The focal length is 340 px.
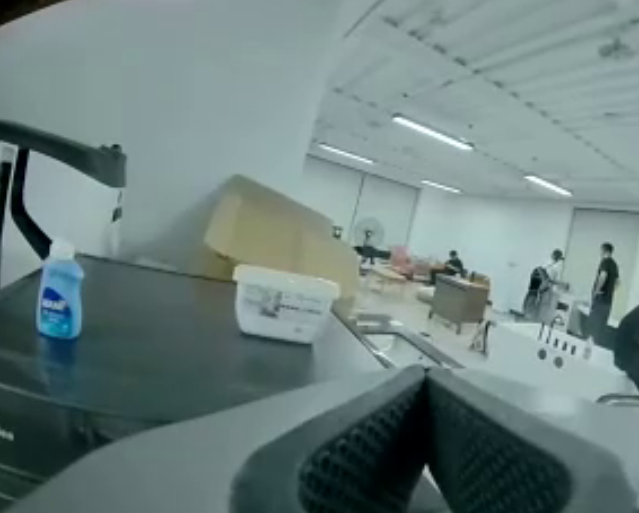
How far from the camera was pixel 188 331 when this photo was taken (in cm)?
52.2

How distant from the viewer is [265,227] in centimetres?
119.7

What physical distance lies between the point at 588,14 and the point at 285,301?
2.348 m

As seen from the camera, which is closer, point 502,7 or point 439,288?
point 502,7

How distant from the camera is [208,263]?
1085mm

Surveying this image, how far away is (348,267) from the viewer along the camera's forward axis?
4.177ft

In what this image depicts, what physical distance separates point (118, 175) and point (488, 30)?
8.017ft

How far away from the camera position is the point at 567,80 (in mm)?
2065

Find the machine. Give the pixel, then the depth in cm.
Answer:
(141, 337), 46.1 cm

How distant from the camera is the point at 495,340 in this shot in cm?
336.1

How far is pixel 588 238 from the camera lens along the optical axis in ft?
12.617

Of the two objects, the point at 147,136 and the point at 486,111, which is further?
the point at 486,111

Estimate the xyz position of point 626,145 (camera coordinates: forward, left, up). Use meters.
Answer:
(2.643, -3.364, 1.180)

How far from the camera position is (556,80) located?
2145 millimetres

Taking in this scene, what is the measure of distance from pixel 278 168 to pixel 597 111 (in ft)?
9.716

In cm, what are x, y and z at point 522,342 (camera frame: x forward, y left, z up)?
(298.8, -197.1, -92.9)

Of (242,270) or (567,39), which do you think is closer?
(242,270)

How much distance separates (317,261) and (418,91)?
2998 mm
